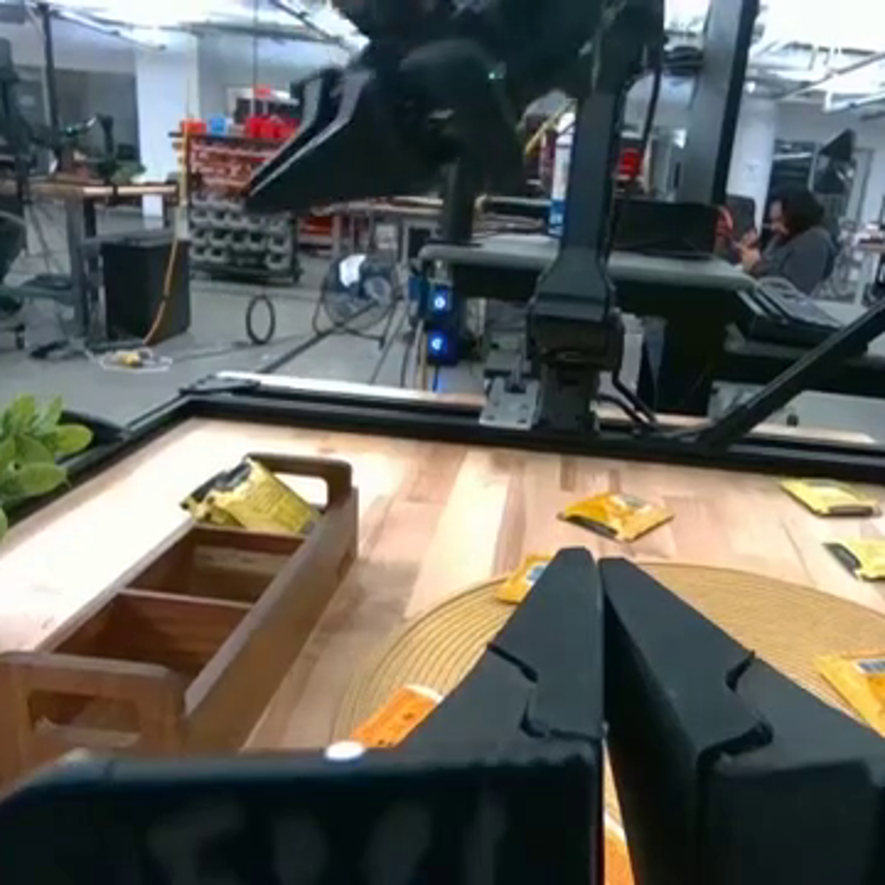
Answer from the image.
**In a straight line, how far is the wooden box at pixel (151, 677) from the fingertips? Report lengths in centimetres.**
The distance separating the wooden box from the fingertips is 25.2 centimetres.

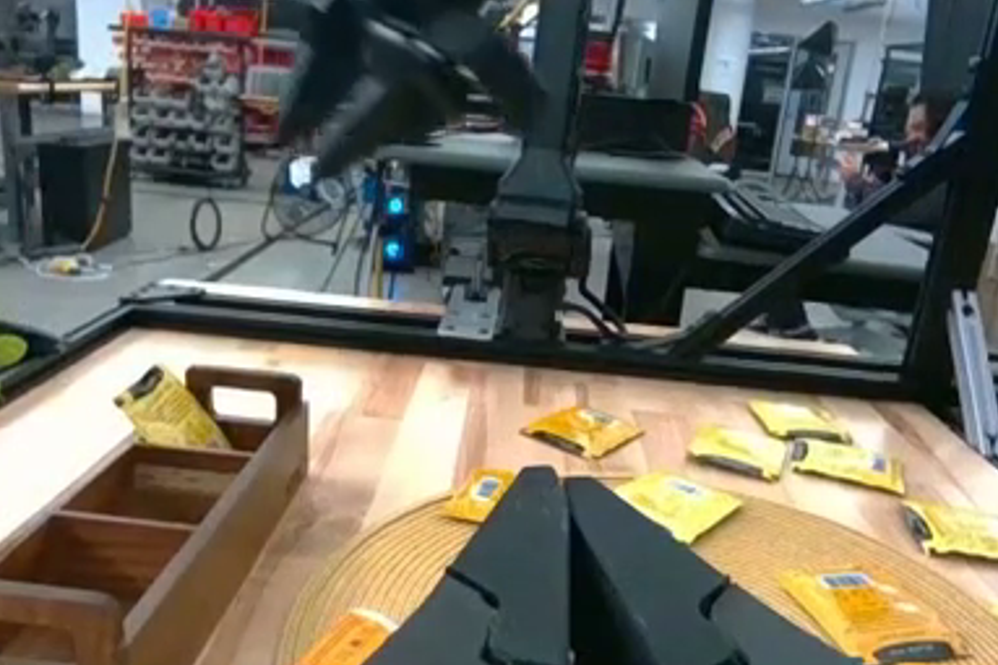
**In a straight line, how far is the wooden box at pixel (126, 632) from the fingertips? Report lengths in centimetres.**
The distance separating the wooden box from the fingertips is 26.2 centimetres.

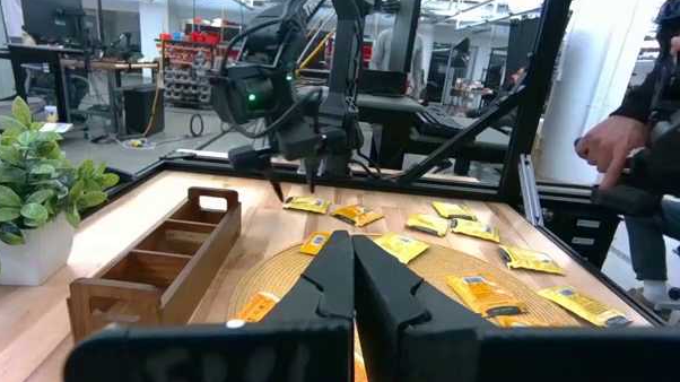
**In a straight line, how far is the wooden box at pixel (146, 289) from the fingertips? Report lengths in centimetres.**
The distance separating the wooden box from the fingertips is 25.2 centimetres.

